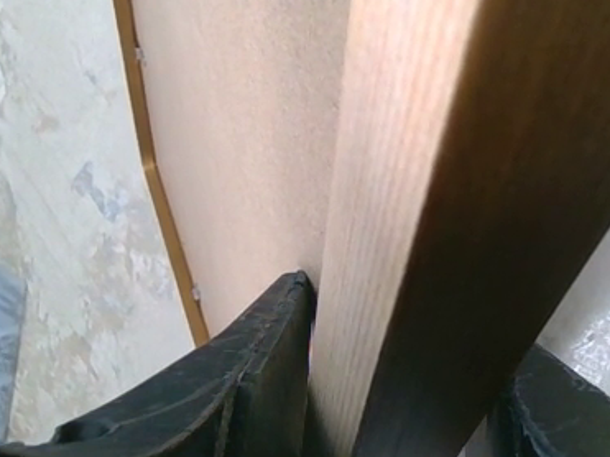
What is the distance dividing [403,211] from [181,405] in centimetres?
3.8

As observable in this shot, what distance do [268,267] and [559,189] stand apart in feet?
0.501

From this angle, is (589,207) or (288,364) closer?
(589,207)

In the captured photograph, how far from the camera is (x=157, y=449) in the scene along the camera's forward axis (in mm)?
66

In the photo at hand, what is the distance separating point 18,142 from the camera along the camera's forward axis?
64.2 centimetres

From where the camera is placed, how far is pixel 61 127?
60.6cm

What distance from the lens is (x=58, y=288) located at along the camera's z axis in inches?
25.18

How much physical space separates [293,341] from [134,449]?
0.053 m

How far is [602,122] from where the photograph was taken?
53 millimetres

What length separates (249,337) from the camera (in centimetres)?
10.8

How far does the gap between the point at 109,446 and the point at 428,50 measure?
0.045 m

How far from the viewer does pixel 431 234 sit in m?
0.062

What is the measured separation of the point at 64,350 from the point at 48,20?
27.4 centimetres

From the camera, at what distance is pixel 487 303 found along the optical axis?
0.243 ft

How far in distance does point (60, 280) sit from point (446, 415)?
583 mm

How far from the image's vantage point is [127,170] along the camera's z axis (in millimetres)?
569

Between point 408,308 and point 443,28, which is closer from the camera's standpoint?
point 443,28

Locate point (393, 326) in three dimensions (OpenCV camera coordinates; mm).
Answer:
(9, 10, 74)

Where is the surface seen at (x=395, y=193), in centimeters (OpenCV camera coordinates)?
(0.8, -0.3, 6.3)

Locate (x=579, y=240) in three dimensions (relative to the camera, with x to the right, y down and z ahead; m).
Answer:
(0.027, 0.001, 0.067)

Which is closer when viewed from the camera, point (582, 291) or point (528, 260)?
point (528, 260)

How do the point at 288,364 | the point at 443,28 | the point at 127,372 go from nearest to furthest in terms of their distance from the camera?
1. the point at 443,28
2. the point at 288,364
3. the point at 127,372

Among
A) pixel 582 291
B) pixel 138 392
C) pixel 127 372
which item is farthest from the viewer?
pixel 127 372
